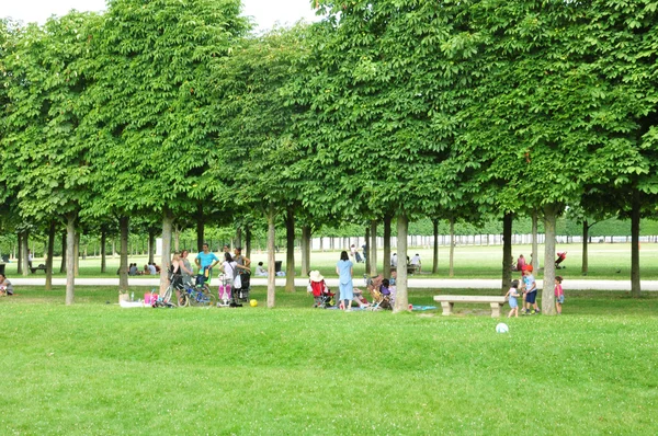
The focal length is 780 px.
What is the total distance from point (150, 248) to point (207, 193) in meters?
34.5

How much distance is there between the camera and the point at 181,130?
2533 cm

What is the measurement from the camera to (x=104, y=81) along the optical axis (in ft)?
87.9

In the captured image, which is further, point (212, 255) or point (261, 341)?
point (212, 255)

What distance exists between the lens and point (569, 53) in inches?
773

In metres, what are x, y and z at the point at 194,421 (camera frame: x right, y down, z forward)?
(-2.22, 3.36, 12.93)

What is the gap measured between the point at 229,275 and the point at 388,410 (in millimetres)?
11558

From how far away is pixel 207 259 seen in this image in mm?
25500

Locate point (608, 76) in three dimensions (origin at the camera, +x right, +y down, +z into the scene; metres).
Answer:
(6.82, -3.47, 19.11)

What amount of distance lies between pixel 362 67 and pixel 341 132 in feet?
6.37

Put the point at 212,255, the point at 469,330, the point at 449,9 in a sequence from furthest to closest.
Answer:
the point at 212,255 > the point at 449,9 > the point at 469,330

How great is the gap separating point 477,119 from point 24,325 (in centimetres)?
1318

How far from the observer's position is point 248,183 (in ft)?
78.1

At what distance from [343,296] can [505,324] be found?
22.3 ft

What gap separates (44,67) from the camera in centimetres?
2800

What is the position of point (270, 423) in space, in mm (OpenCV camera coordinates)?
(-956, 3351, 12742)

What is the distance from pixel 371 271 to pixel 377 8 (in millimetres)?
19492

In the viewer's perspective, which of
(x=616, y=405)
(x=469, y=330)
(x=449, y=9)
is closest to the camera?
(x=616, y=405)

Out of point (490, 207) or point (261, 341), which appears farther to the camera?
point (490, 207)

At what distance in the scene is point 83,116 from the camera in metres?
27.2

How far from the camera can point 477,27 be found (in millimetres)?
20984

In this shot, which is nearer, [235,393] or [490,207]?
[235,393]

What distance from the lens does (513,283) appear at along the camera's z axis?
20141mm
